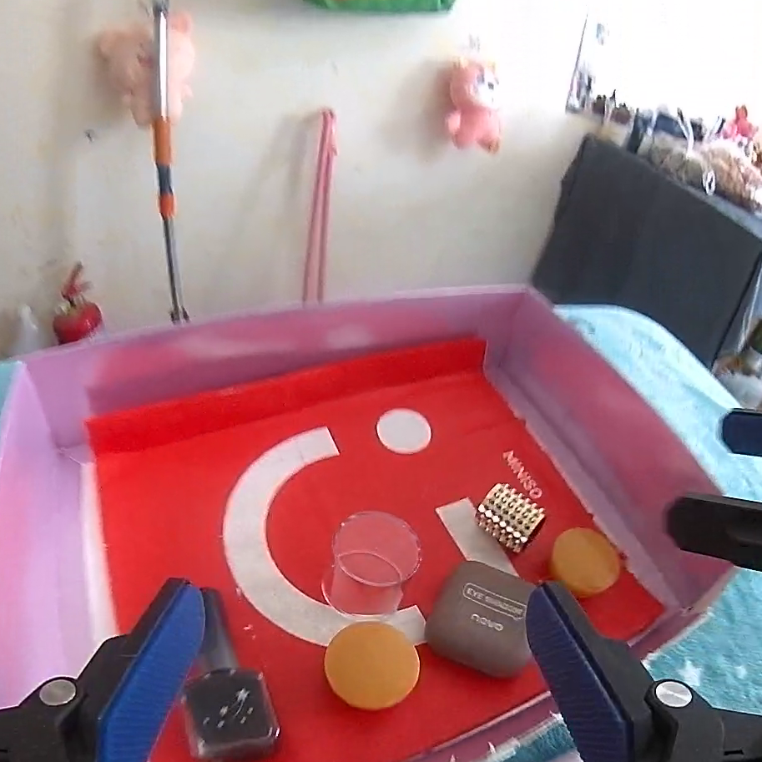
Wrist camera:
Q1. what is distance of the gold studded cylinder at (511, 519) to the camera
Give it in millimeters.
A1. 241

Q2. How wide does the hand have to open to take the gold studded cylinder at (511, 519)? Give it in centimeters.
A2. 3.2

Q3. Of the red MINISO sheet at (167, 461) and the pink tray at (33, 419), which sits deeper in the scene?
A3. red MINISO sheet

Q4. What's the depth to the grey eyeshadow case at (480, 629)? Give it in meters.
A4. 0.203

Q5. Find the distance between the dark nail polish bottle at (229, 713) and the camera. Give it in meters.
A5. 0.165

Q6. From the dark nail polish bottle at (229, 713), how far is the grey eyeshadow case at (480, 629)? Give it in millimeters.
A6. 106

